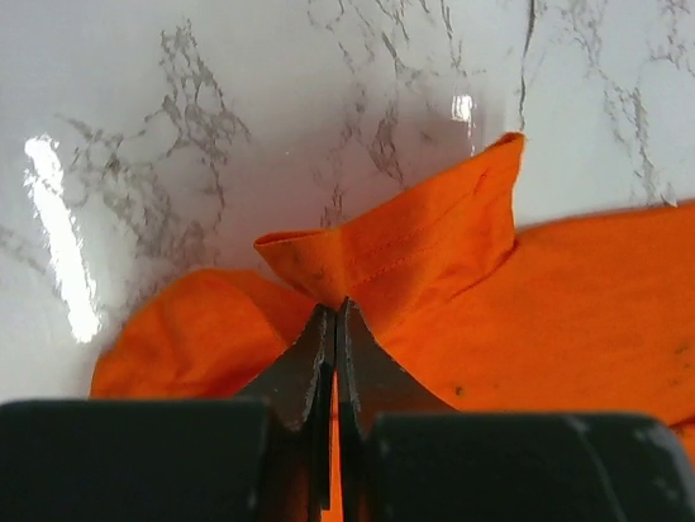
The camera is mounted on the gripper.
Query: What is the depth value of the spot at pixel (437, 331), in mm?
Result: About 262 millimetres from the camera.
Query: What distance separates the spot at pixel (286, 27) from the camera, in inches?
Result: Maybe 7.3 inches.
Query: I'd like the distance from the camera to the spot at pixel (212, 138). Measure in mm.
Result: It's about 191 millimetres away.
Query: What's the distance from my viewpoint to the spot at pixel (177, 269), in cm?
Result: Somewhere near 20.5 centimetres.
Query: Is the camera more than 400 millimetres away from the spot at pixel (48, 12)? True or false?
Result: False
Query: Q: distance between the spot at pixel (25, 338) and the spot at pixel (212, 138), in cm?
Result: Roughly 10.8 centimetres.
